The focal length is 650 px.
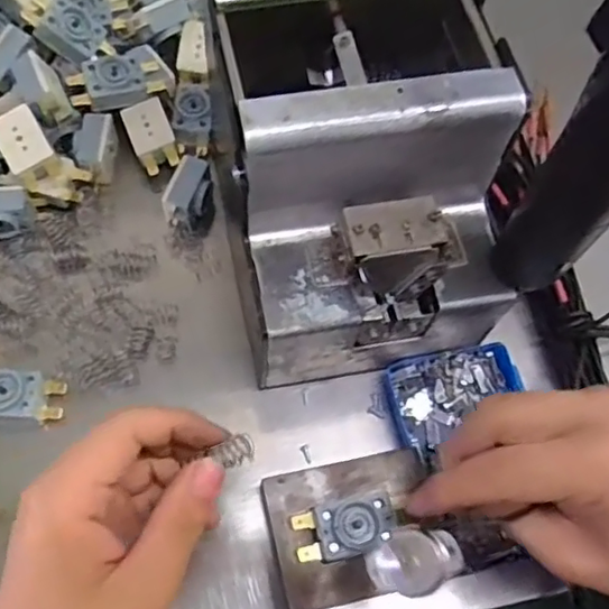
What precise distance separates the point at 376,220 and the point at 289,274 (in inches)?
1.89

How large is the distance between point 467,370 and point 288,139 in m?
0.176

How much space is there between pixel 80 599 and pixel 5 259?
0.232m

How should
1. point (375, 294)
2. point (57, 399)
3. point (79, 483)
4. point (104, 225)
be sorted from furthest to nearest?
point (104, 225) → point (57, 399) → point (375, 294) → point (79, 483)

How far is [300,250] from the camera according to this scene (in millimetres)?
316

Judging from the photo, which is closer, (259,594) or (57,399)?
(259,594)

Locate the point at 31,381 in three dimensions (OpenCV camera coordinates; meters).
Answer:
(-0.148, 0.042, 0.342)

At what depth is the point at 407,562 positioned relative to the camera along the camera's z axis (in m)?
0.247

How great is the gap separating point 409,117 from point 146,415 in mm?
163

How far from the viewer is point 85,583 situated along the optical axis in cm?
23.5

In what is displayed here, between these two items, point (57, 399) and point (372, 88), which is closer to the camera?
point (372, 88)

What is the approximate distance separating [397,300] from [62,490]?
17.1 centimetres

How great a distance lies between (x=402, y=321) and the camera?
1.043ft

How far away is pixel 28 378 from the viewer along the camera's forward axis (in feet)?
1.119

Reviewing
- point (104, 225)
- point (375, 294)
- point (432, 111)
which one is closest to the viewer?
point (432, 111)

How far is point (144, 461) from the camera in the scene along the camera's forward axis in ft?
0.924

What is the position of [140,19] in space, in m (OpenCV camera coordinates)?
(-0.108, -0.187, 0.428)

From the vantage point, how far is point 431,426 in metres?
0.360

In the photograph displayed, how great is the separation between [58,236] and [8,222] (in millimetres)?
31

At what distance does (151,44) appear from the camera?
1.448 ft

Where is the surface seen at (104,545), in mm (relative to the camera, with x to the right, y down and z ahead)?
(-77, 93, 241)

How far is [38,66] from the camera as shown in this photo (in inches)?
15.43

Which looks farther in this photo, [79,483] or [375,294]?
[375,294]
